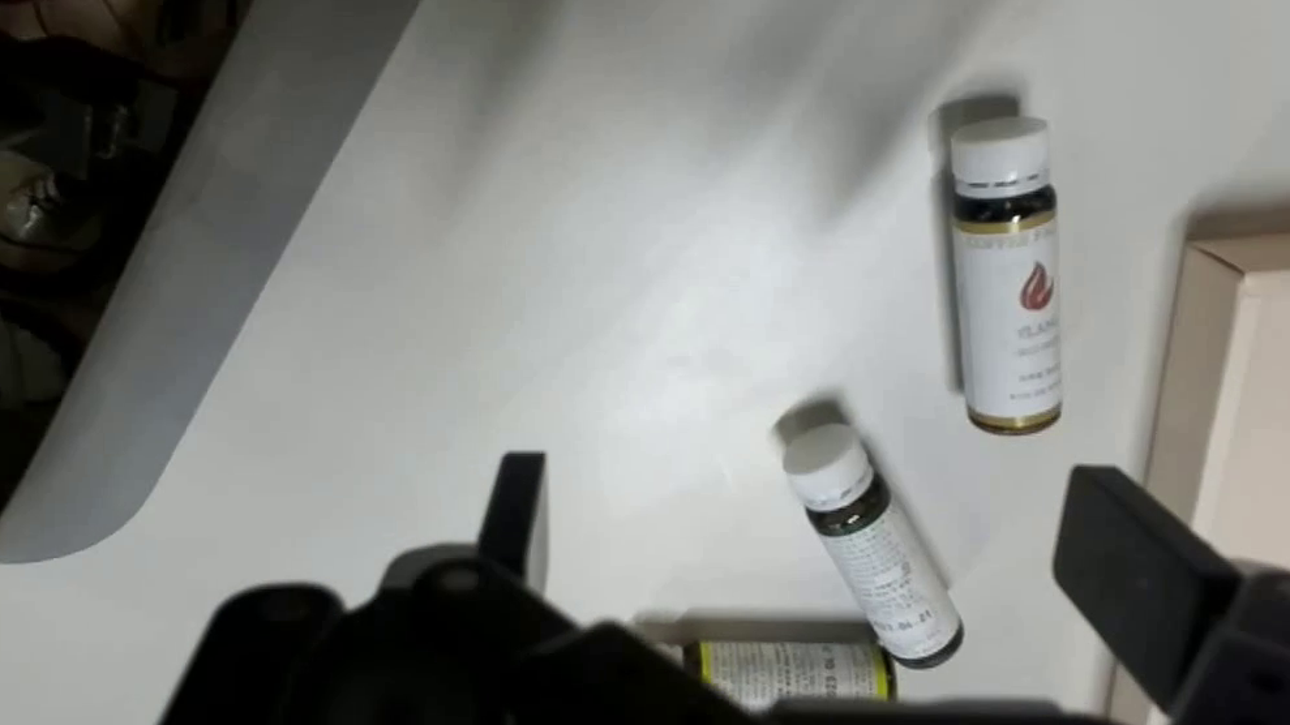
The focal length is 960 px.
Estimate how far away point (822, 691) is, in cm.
28.7
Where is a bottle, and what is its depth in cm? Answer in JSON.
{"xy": [998, 147], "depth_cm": 22.1}
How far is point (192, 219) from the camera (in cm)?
24.5
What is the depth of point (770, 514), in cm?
28.7
